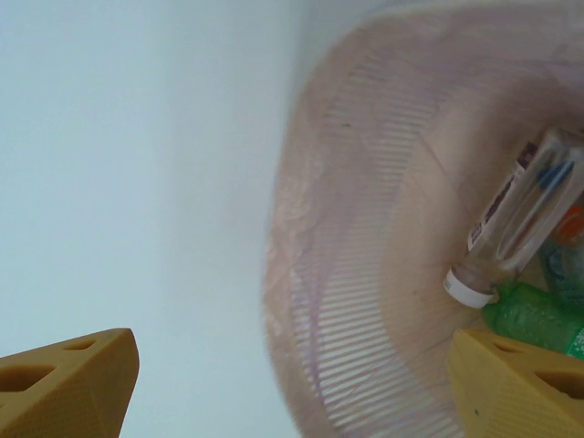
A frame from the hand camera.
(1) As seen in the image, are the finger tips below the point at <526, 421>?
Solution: No.
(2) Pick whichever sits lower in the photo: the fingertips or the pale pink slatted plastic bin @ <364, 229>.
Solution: In the photo, the fingertips appear lower than the pale pink slatted plastic bin @ <364, 229>.
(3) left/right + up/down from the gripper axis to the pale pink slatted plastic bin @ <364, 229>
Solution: The gripper should go 2.2in right and 2.4in down.
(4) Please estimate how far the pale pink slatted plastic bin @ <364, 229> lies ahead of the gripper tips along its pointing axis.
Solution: About 6.9in.
